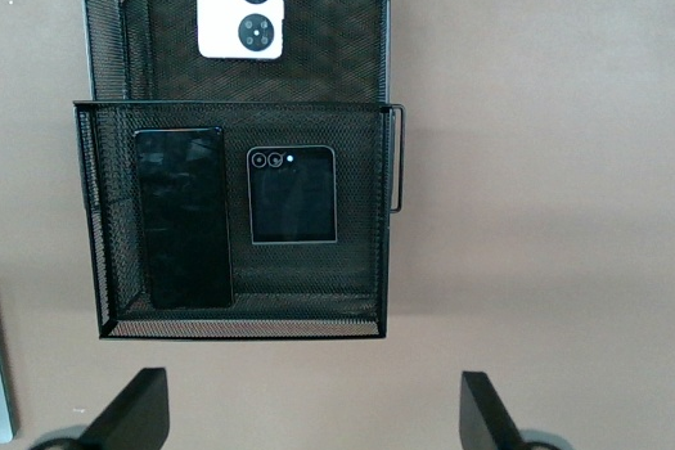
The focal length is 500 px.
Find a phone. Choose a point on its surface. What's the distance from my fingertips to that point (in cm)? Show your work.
Where the fingertips would meet: pixel (318, 383), depth ≈ 16.4 cm
Phone: pixel (181, 162), depth ≈ 40.5 cm
Forward = object depth - fingertip depth = 40.5 - 16.4 = 24.1 cm
Right of the fingertips ≈ -12.7 cm
Down from the fingertips ≈ -9.2 cm
Straight-line distance = √(forward² + right² + down²) = √(24.1² + (-12.7)² + (-9.2)²) = 28.8 cm
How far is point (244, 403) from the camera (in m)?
0.60
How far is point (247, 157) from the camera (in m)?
0.41
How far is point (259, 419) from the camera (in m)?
0.61
